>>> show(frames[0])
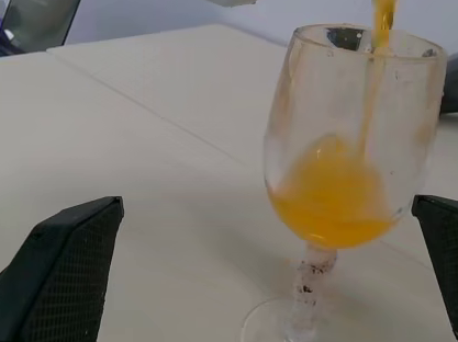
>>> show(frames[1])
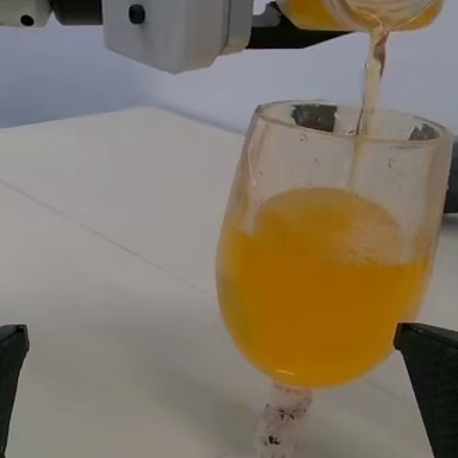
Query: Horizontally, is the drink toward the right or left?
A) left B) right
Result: B) right
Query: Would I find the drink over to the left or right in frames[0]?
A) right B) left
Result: A) right
